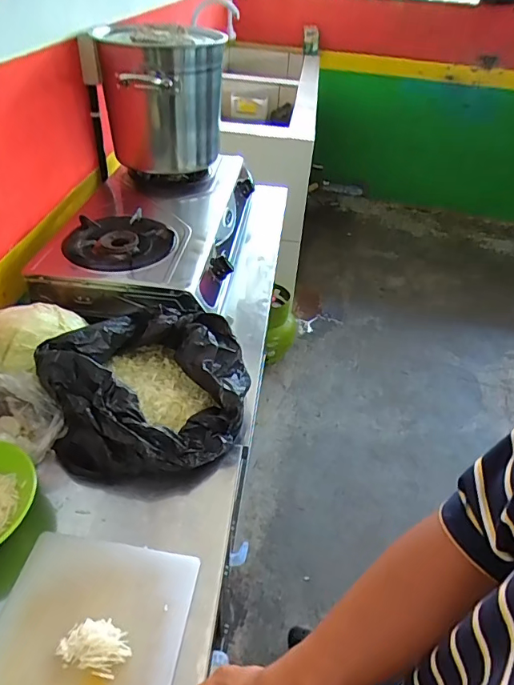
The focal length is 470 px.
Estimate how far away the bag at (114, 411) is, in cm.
70.6
